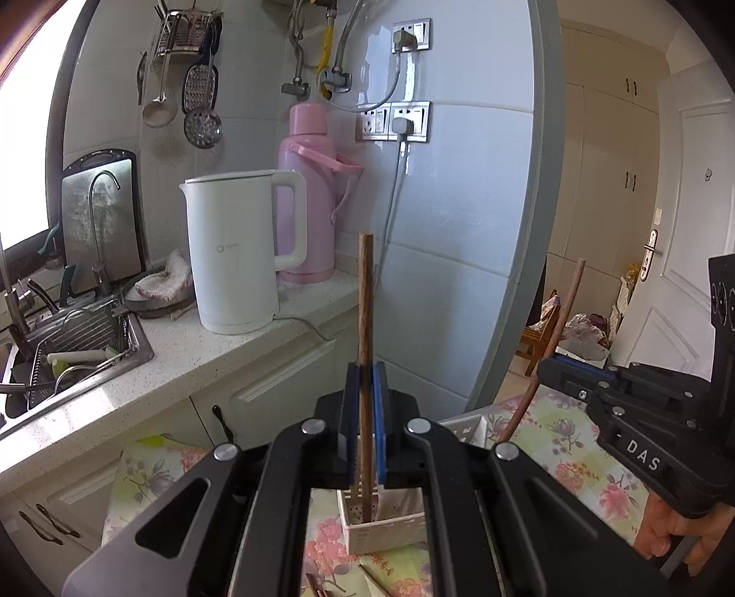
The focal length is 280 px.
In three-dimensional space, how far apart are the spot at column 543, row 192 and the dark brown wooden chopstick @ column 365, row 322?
63.2 centimetres
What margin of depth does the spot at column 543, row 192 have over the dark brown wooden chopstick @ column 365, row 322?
40.6 centimetres
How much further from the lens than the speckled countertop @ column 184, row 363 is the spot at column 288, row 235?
14.4 centimetres
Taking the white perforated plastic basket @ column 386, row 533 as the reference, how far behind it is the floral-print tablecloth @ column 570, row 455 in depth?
15.2 centimetres
